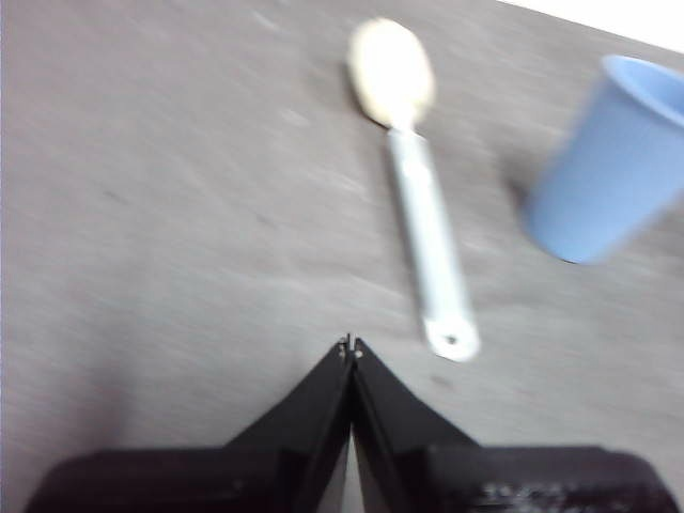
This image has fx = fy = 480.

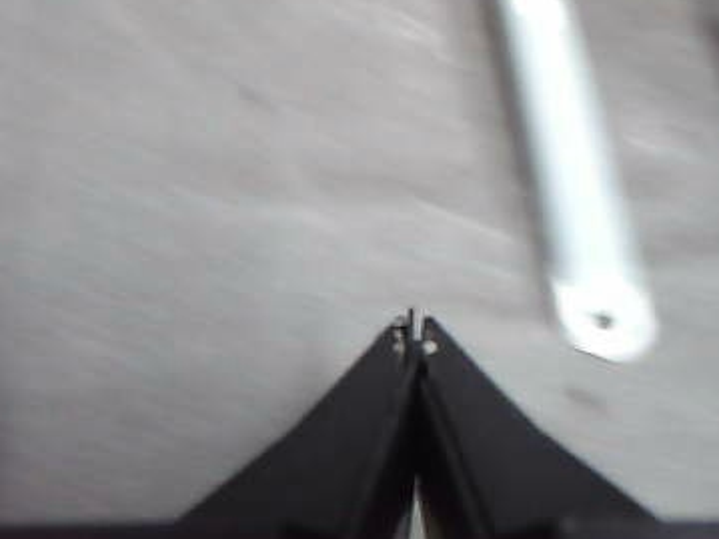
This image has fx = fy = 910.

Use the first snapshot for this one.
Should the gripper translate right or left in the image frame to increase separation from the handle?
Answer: left
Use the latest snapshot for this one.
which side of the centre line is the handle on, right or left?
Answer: right
